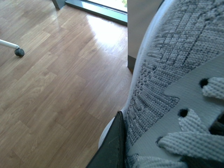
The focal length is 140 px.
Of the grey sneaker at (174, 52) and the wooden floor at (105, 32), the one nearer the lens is the grey sneaker.
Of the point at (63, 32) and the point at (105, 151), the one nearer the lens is the point at (105, 151).
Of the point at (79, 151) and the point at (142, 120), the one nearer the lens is the point at (142, 120).
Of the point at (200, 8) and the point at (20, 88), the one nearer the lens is the point at (200, 8).
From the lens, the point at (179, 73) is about 2.5 inches away.
